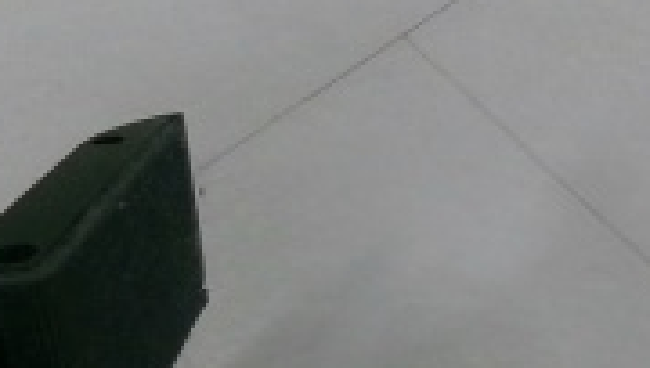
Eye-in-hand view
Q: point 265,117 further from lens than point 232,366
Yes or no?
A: Yes
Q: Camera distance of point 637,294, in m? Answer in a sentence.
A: The depth at point 637,294 is 0.126 meters.
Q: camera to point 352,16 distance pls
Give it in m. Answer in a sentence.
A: The camera is separated from point 352,16 by 0.161 meters.
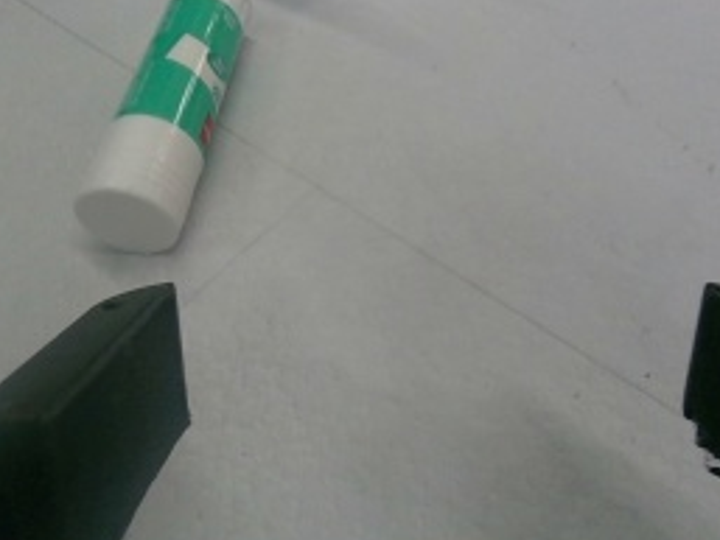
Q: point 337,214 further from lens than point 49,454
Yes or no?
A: Yes
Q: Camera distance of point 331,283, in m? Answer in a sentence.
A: The depth at point 331,283 is 0.155 meters.
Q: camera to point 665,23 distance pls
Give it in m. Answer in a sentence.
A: The camera is separated from point 665,23 by 0.201 meters.
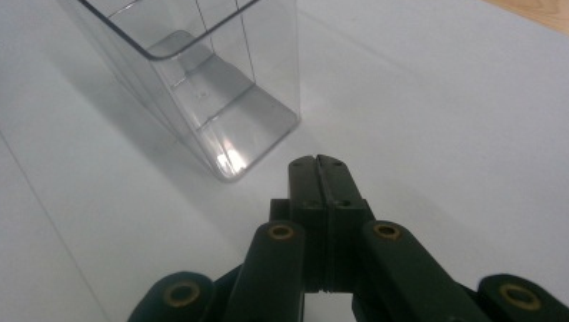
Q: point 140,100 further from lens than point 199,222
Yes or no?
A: Yes
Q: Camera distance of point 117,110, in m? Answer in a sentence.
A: The depth at point 117,110 is 0.197 meters.
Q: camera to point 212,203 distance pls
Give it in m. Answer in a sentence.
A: The camera is separated from point 212,203 by 0.160 meters.
